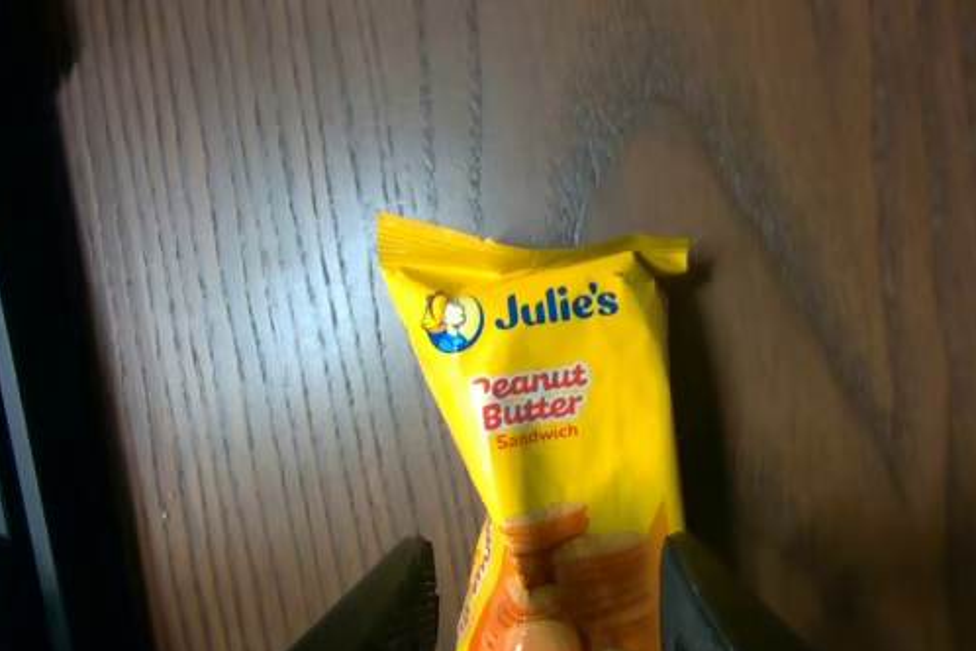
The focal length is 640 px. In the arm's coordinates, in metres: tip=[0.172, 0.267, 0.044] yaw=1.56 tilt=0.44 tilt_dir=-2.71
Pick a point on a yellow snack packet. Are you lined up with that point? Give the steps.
Yellow snack packet: pixel (534, 322)
Where the gripper would land: (561, 538)
Offset right in the image ≈ -0.006 m
Offset up in the image ≈ 0.040 m
Image right, in the arm's axes = (cos(yaw), sin(yaw)) = (cos(1.56), sin(1.56)) = (0.011, 1.000)
Image up, in the arm's axes = (-sin(yaw), cos(yaw)) = (-1.000, 0.011)
Move = offset right × image right + offset up × image up = -0.006 × (0.011, 1.000) + 0.040 × (-1.000, 0.011) = (-0.040, -0.006) m
Target = tip + move = (0.172, 0.267) + (-0.040, -0.006) = (0.132, 0.261) m
Length of the move = √((-0.040)² + (-0.006)²) = 0.040 m
Lined up (within 0.02 m)? 0.040 ≥ 0.02, so no
